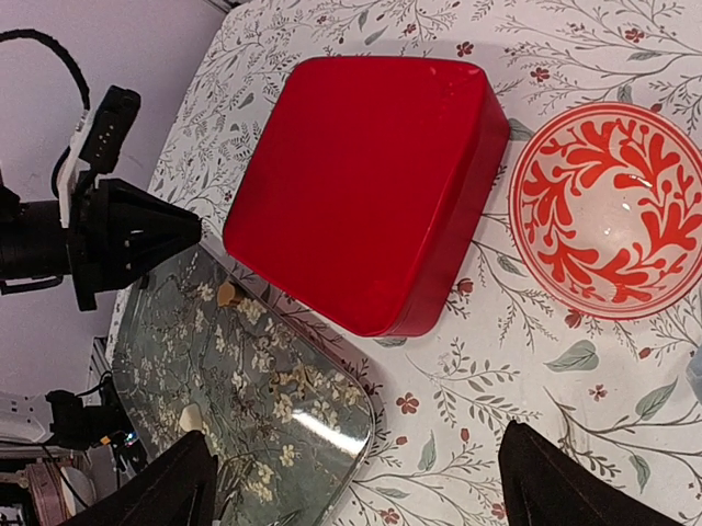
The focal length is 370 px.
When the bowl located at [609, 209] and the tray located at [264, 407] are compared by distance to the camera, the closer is the bowl.
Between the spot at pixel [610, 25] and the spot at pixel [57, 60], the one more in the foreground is the spot at pixel [610, 25].
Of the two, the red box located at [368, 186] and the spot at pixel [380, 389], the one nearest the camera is the red box located at [368, 186].
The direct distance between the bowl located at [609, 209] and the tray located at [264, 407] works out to 32.0 cm.
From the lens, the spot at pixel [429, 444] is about 24.0 cm away.
